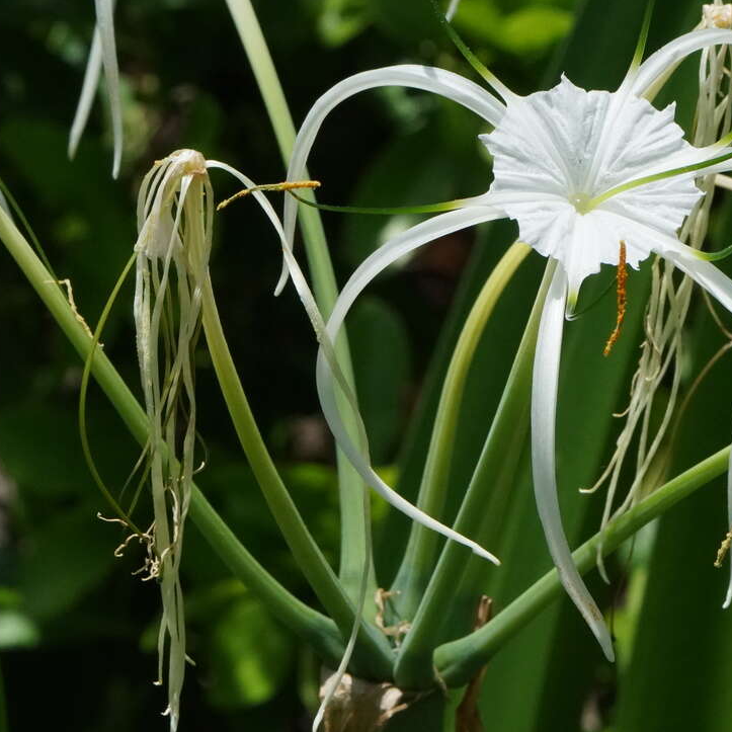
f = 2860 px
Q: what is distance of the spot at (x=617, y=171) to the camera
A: 55.1 centimetres.
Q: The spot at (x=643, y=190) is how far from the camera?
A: 55.0 centimetres.
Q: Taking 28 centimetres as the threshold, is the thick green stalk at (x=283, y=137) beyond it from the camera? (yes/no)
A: Yes.
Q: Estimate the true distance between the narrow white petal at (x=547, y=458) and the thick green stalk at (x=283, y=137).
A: 12.6 centimetres.
